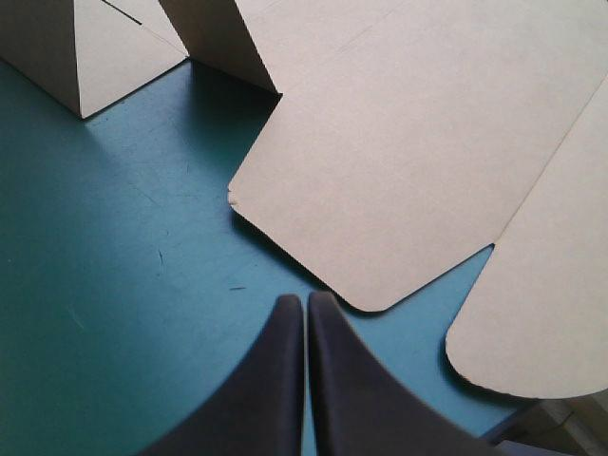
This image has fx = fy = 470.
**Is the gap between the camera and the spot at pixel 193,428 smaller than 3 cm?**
no

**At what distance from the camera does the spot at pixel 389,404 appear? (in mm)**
roughly 70 mm

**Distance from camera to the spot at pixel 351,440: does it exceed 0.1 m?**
no

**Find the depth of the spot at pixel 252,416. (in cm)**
roughly 6.8 cm

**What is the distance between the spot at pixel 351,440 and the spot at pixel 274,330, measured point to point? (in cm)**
roughly 3.8 cm

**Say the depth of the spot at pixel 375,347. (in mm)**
roughly 236 mm

